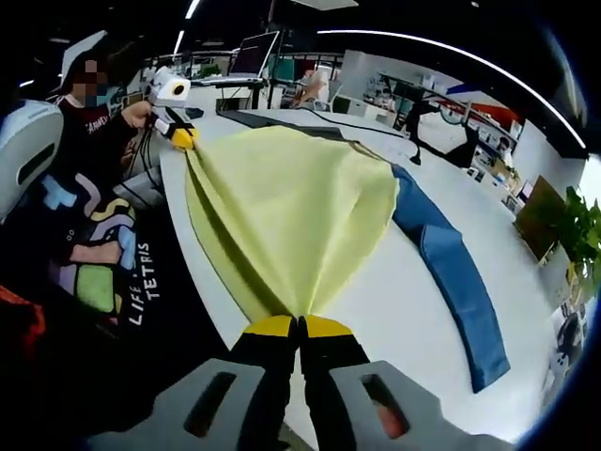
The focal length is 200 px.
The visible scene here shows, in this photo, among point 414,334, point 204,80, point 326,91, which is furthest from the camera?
point 326,91

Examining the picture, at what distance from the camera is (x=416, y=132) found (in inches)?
36.04

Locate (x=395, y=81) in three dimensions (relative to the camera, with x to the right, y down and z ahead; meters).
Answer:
(2.653, -3.918, 3.846)

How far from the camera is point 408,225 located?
0.751ft

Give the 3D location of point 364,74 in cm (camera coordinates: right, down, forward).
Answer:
(197.1, -446.5, 438.2)

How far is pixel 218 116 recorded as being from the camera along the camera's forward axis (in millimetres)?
519

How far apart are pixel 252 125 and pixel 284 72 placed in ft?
5.462

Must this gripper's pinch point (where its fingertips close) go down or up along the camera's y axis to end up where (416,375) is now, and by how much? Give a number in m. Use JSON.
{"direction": "down", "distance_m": 0.059}

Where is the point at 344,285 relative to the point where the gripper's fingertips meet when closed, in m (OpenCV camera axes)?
(0.027, -0.005, 0.028)

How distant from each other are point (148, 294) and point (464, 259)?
382mm

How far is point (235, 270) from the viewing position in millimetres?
148

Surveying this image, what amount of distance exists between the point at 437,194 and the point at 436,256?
9.09 inches

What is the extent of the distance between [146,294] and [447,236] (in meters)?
0.368

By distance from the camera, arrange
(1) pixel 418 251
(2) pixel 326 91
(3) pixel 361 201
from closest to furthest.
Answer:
1. (1) pixel 418 251
2. (3) pixel 361 201
3. (2) pixel 326 91

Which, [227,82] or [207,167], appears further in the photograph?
[227,82]

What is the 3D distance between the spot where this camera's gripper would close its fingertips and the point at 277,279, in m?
0.034

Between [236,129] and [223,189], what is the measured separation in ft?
0.941

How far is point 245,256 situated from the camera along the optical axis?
157 millimetres

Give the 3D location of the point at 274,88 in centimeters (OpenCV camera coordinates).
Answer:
(-26.9, -154.3, 184.9)

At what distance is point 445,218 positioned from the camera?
0.272 m

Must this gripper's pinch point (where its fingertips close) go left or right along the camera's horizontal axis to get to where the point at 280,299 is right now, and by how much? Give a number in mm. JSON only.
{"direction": "left", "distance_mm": 24}

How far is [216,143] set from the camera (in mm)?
308

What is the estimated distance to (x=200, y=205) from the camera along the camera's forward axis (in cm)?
19.6

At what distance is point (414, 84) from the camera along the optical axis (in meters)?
3.494

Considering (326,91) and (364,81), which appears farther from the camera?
(364,81)

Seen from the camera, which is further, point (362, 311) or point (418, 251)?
point (418, 251)

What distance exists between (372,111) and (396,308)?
12.406ft
